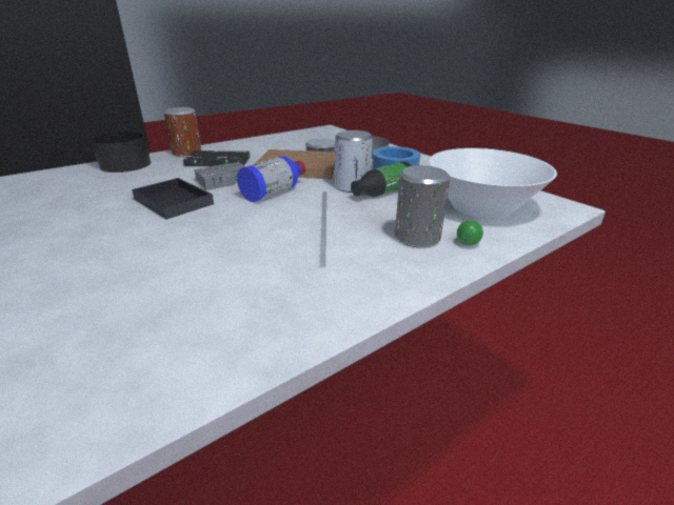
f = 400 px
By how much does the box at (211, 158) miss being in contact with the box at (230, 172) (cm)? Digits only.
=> 3.5
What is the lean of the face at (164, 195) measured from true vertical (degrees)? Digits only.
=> 88
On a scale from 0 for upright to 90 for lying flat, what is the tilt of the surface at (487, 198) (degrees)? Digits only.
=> 33
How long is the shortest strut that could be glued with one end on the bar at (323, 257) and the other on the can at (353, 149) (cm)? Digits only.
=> 2.6
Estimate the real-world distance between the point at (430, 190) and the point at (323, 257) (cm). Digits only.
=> 18.0
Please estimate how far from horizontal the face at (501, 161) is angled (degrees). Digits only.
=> 57
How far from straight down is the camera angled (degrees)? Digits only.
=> 60
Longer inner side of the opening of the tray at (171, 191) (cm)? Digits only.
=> 12.3
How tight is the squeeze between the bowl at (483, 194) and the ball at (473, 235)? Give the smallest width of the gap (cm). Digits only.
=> 5.8
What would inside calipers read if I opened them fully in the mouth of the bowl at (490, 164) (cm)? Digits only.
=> 20.9
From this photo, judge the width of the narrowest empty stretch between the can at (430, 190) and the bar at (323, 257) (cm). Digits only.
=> 11.0
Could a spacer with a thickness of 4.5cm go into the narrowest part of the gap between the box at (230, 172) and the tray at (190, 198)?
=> no
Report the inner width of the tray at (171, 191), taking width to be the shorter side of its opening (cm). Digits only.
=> 8.8
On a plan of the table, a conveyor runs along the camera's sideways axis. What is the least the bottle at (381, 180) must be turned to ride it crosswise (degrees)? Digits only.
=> 51
